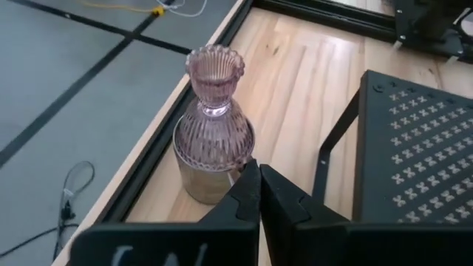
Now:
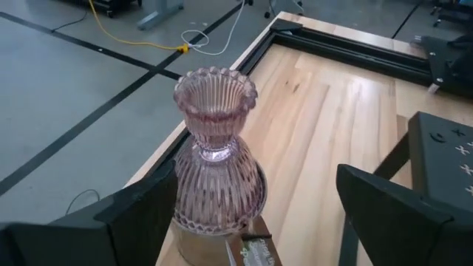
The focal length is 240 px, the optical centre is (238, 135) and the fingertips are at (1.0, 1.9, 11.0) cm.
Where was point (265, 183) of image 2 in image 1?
[253, 132]
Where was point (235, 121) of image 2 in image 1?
[230, 85]
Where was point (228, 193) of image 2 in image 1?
[227, 140]
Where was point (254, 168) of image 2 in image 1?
[244, 121]
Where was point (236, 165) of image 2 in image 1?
[231, 119]
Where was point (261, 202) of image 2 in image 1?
[251, 146]
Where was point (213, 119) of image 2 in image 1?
[216, 84]
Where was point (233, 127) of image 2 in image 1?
[229, 90]
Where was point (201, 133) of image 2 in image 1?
[207, 95]
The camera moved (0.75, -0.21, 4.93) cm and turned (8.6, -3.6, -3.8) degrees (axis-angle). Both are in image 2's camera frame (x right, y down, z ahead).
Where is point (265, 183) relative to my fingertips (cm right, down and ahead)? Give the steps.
Same point in image 1: (253, 132)
Lens distortion: small
Corrected for the turn = (253, 132) rotated by (-8.6, 3.6, 3.8) degrees = (267, 170)
Parallax in y = 170 - 183 = -13 px
Pixels from centre = 170 - 135 = 35 px
Depth = (focal length * move down - pixels from centre * move ahead) / parallax = (240 * (-0.21) - 35 * 4.93) / (-13) = (-50.4 - 172.55) / (-13) = -222.95 / (-13) = 17.1 cm
Right of the camera = (x - centre x) * depth / focal length = (265 - 238) * 17.1 / 240 = 1.9 cm
Down from the camera = (y - centre y) * depth / focal length = (183 - 135) * 17.1 / 240 = 3.4 cm
Offset = (right, down, depth) - fingertips = (1.9, 3.4, 17.1) - (1.0, 1.9, 11.0) = (0.9, 1.5, 6.1) cm
Between the fingers? no
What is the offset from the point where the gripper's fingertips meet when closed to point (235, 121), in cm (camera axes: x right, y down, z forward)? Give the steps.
Same point in image 1: (230, 85)
Lens distortion: small
Corrected for the turn = (230, 85) rotated by (-8.6, 3.6, 3.8) degrees = (247, 122)
Parallax in x = 247 - 235 = 12 px
Pixels from centre = 247 - 238 = 9 px
Depth = (focal length * move right - pixels from centre * move ahead) / parallax = (240 * 0.75 - 9 * 4.93) / 12 = (180 - 44.37) / 12 = 135.63 / 12 = 11.3 cm
Right of the camera = (x - centre x) * depth / focal length = (235 - 238) * 11.3 / 240 = -0.1 cm
Down from the camera = (y - centre y) * depth / focal length = (121 - 135) * 11.3 / 240 = -0.7 cm
Offset = (right, down, depth) - fingertips = (-0.1, -0.7, 11.3) - (1.0, 1.9, 11.0) = (-1.1, -2.6, 0.3) cm
Between the fingers? no
